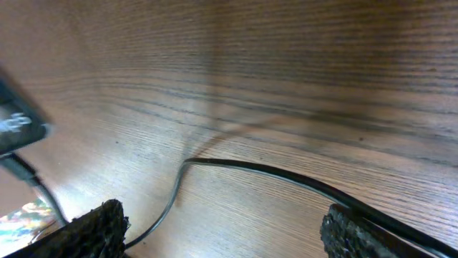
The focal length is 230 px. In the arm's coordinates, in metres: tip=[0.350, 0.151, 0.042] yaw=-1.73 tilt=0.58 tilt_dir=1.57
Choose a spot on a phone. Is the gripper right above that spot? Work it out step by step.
Phone: pixel (24, 126)
Spot straight below the gripper: (277, 151)
Error right in the picture ≈ -0.112 m
Error up in the picture ≈ 0.017 m
Picture right, in the arm's axes = (cos(yaw), sin(yaw)) = (cos(-1.73), sin(-1.73)) = (-0.159, -0.987)
Picture up, in the arm's axes = (-sin(yaw), cos(yaw)) = (0.987, -0.159)
Move = error right * picture right + error up * picture up = -0.112 * (-0.159, -0.987) + 0.017 * (0.987, -0.159) = (0.035, 0.108) m
Goal = tip + move = (0.350, 0.151) + (0.035, 0.108) = (0.385, 0.259) m
Distance to move = sqrt(0.035^2 + 0.108^2) = 0.114 m
Lined up (within 0.02 m)? 0.114 >= 0.02, so no
